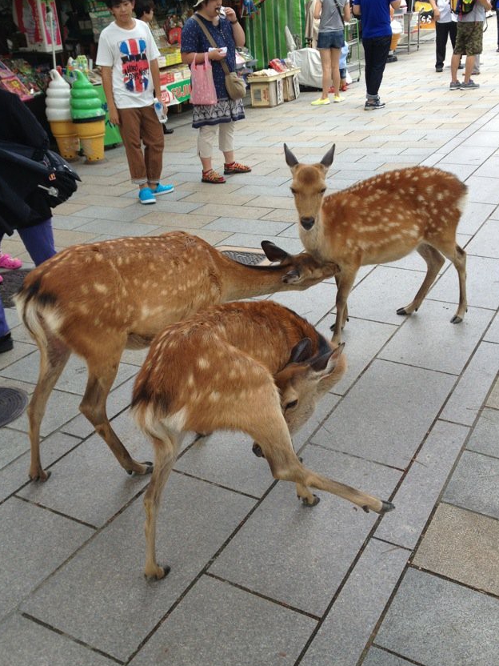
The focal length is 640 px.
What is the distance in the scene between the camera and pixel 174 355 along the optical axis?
244cm

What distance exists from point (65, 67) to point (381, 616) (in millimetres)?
10026

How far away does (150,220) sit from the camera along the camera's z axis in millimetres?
6717

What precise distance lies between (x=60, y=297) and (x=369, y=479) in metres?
1.66

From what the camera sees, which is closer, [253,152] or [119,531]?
[119,531]

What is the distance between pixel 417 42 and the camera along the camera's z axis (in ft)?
65.6

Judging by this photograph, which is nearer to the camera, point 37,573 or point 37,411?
point 37,573

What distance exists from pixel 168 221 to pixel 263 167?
2283mm

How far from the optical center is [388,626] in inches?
89.6

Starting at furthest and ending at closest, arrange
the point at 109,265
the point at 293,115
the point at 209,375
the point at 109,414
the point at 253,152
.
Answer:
the point at 293,115, the point at 253,152, the point at 109,414, the point at 109,265, the point at 209,375

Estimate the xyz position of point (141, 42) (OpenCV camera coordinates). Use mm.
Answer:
(-1166, -3150, 6864)

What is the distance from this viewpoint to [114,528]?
281 centimetres

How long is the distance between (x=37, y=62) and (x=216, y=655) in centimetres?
996

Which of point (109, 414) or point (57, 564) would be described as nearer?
point (57, 564)

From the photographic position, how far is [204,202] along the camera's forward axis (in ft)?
23.6

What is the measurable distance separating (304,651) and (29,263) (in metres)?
4.68

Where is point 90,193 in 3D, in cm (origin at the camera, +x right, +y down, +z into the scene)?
(-199, -175, 794)

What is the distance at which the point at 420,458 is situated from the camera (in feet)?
10.1

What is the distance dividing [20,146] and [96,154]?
5721mm

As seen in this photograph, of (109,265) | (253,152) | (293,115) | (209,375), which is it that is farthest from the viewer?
(293,115)

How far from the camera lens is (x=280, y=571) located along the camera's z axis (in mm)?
2536

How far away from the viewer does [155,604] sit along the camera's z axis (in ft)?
7.98

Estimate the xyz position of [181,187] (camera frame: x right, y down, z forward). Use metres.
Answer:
(-0.84, -1.80, 7.87)
